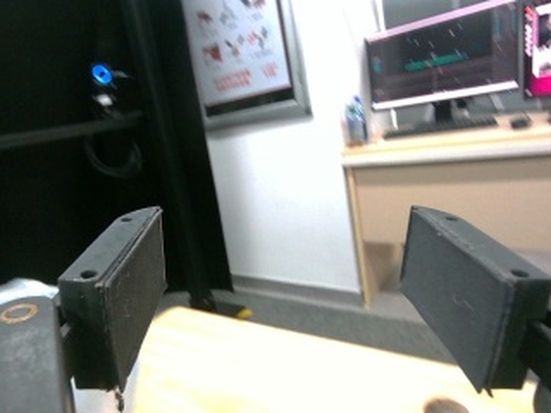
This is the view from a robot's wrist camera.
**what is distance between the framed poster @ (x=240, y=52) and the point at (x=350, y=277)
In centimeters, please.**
Looks like 114.4 centimeters.

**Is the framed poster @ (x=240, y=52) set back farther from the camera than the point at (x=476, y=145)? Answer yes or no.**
yes

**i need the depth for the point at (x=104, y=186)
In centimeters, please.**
Maybe 157.1 centimeters.

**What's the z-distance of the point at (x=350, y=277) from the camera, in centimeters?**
Somewhere near 178.2 centimeters.

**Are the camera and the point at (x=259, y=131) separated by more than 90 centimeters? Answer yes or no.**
yes

